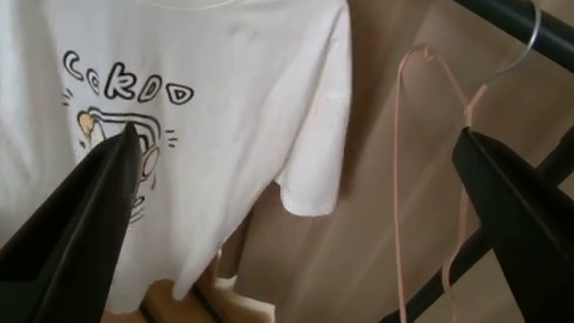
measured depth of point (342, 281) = 40.3 inches
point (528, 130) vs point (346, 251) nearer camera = point (528, 130)
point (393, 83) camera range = 24.9 inches
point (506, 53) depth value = 21.6 inches
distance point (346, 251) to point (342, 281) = 4.7 inches
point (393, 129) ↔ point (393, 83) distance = 3.0 inches
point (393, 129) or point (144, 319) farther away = point (144, 319)
